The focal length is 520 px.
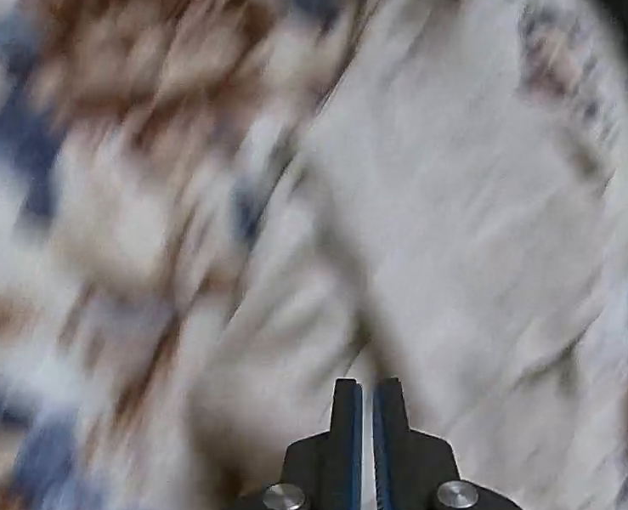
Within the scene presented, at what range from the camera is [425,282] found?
0.304 m

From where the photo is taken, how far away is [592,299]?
0.408 m

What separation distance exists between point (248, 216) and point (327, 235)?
45mm

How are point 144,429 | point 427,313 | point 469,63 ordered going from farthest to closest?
point 469,63, point 427,313, point 144,429

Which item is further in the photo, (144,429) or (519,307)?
(519,307)

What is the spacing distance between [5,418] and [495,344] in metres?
0.289

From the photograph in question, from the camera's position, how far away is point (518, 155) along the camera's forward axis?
385mm

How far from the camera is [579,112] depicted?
0.461m

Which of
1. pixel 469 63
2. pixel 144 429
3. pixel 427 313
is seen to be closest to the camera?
pixel 144 429

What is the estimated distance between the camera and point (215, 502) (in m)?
0.216

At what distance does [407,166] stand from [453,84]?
93 millimetres

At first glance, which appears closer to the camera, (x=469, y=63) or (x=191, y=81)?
(x=191, y=81)

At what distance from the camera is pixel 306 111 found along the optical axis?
0.931ft

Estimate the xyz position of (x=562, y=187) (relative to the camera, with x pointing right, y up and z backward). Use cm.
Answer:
(21.3, 5.9, -41.1)

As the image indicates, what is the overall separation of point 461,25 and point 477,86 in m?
0.057

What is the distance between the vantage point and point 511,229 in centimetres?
36.0

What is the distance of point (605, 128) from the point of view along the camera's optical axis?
1.605 feet

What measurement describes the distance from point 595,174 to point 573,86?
0.095m

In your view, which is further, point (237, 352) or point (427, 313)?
point (427, 313)

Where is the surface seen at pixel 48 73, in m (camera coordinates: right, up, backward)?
(-0.124, 0.083, -0.209)

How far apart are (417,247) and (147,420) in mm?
182

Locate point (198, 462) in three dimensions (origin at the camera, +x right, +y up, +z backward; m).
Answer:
(-0.053, -0.092, -0.216)

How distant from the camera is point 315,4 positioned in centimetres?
30.3
